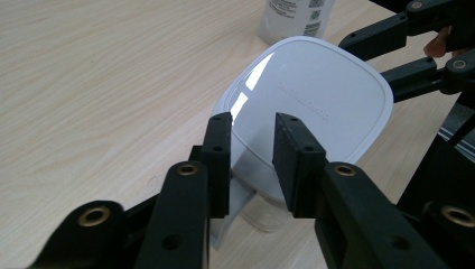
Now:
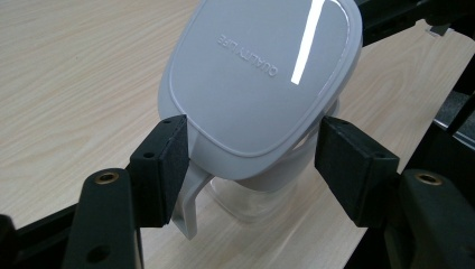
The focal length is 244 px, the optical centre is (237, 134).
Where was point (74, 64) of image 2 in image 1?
[89, 68]
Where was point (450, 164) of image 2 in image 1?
[452, 175]
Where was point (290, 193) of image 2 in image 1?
hidden
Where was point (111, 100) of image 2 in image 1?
[129, 106]
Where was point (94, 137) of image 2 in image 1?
[115, 144]
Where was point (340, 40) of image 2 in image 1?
moved
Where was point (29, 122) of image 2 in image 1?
[50, 128]
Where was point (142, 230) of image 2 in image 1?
hidden
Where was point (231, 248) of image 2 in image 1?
[251, 256]
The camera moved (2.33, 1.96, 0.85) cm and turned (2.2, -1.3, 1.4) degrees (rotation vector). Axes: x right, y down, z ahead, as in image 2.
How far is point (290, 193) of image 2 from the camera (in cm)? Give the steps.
In image 1: hidden, so can't triangulate
Depth: about 21.3 cm
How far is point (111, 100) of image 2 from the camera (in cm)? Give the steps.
In image 1: (129, 106)
Lens distortion: small
Corrected for the turn = (129, 106) rotated by (-2.2, 1.3, -1.4) degrees = (135, 118)
Shift in x = 135 - 111 = 24 px
Pixels from centre = 135 - 237 = -102 px
Depth = (focal length * move right - pixels from centre * move ahead) / shift = (244 * 2.33 - (-102) * 0.85) / 24 = (568.52 - (-86.7)) / 24 = 655.22 / 24 = 27.3 cm
